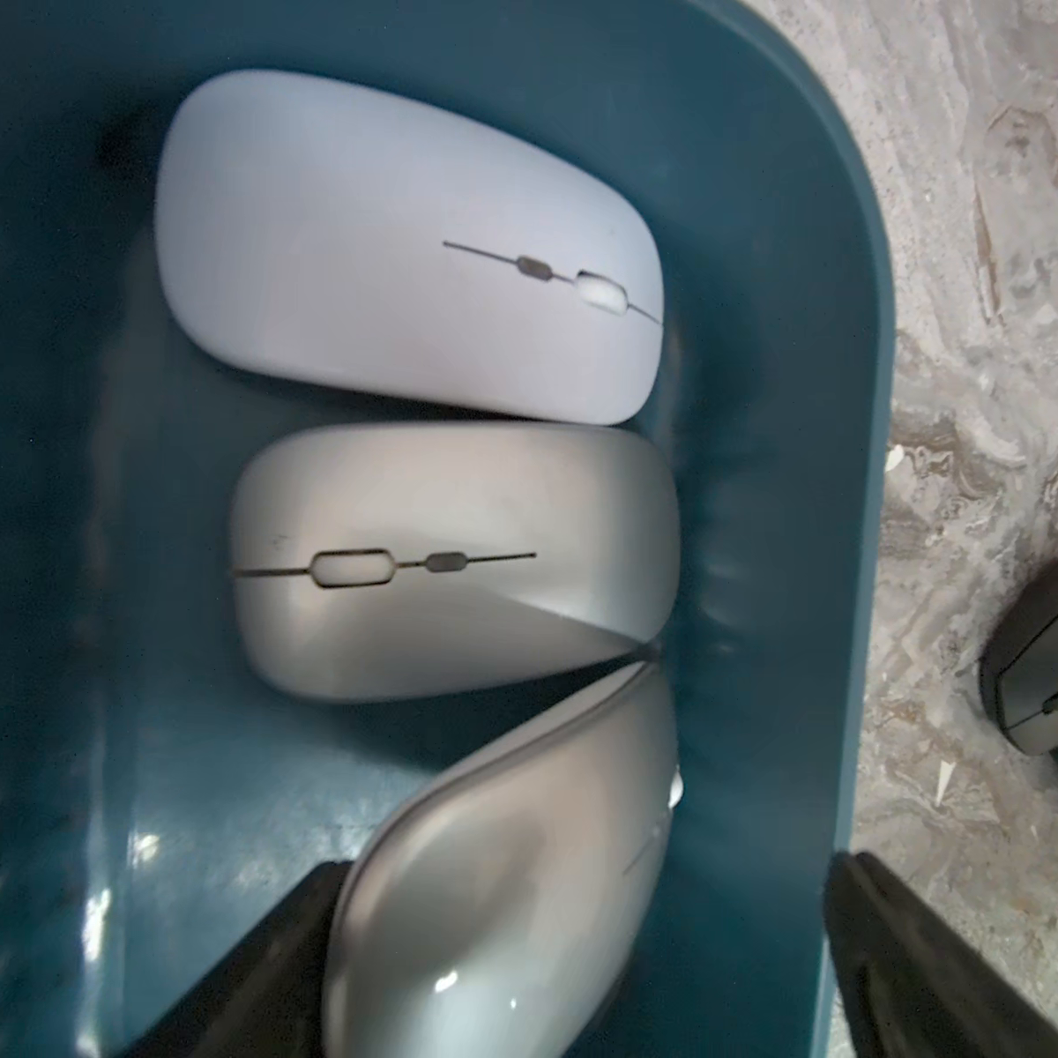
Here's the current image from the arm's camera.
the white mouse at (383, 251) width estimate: 5.6 centimeters.
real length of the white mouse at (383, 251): 10.6 centimeters.
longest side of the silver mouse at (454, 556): 10.4 centimeters.
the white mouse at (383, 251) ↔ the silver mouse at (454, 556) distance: 5.9 centimeters.
